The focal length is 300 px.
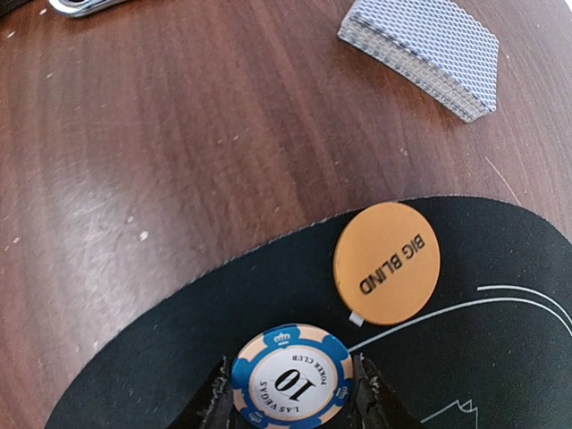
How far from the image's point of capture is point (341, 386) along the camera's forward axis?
0.275 feet

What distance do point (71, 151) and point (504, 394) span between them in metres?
0.254

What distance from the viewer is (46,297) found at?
9.0cm

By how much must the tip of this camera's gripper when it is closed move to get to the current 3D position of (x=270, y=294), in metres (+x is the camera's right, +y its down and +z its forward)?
(-0.009, -0.025, 0.015)

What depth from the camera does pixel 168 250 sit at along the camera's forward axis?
0.340 ft

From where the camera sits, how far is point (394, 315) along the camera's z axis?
11.2 cm

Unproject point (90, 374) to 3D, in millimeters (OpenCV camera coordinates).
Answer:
(-78, 63, 89)

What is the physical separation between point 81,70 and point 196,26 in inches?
2.21

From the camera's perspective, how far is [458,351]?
121 mm

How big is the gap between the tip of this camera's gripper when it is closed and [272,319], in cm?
2.3

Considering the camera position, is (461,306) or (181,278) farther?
(461,306)

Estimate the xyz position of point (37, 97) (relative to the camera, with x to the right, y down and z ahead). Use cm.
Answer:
(-11.5, -5.2, 9.7)

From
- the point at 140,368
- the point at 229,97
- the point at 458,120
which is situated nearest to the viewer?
the point at 140,368

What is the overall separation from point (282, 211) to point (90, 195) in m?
0.076

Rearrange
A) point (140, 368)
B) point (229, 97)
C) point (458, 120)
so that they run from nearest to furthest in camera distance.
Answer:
point (140, 368) < point (229, 97) < point (458, 120)

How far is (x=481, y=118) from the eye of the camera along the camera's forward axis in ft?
0.469

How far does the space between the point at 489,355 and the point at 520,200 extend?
0.090 metres

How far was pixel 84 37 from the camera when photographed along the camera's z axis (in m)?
0.104

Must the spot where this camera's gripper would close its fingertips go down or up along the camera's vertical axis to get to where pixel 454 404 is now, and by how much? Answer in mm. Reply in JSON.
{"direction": "down", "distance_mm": 44}

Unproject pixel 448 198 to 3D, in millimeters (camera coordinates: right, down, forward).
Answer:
(73, -6, 128)

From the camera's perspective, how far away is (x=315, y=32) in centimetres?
12.7

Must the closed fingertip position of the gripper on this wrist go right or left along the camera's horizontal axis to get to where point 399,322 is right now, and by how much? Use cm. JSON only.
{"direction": "right", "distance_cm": 4.3}

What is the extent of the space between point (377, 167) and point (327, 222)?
1.33 inches

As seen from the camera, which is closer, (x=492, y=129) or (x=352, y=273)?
(x=352, y=273)

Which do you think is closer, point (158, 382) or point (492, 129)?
point (158, 382)

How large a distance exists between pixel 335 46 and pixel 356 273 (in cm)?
10.3

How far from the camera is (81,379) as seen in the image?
87 millimetres
